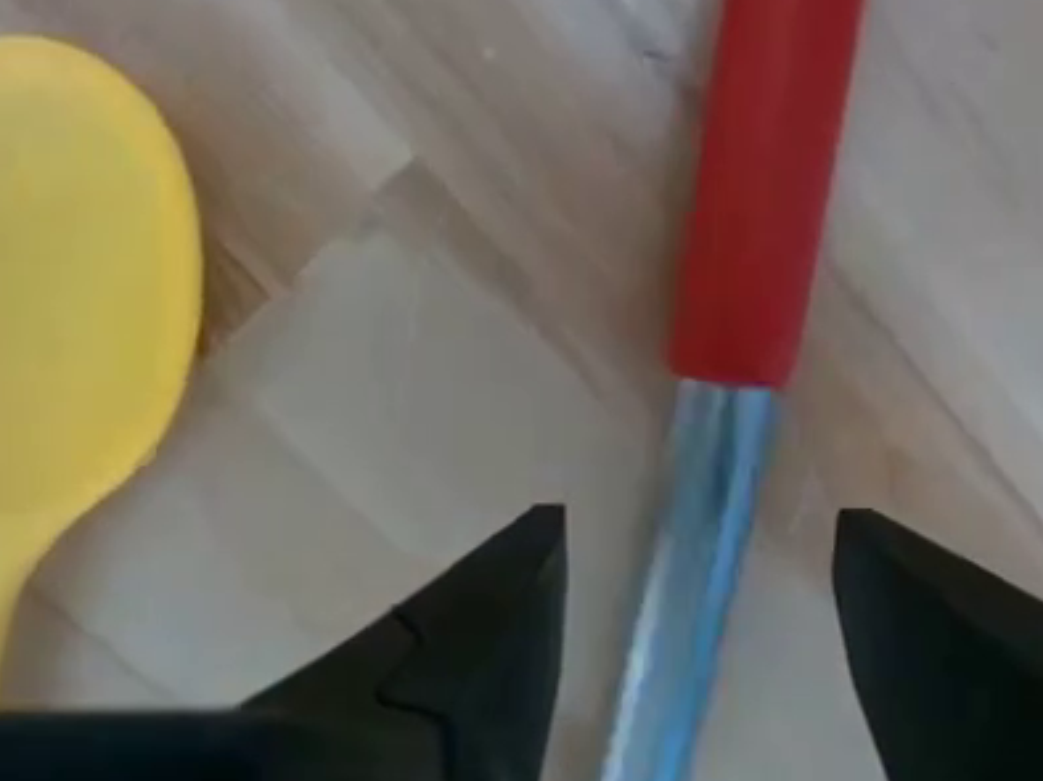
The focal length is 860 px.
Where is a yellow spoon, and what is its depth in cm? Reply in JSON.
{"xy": [14, 263], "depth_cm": 10.9}
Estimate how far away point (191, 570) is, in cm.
13.2
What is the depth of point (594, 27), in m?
0.121
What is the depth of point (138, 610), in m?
0.132
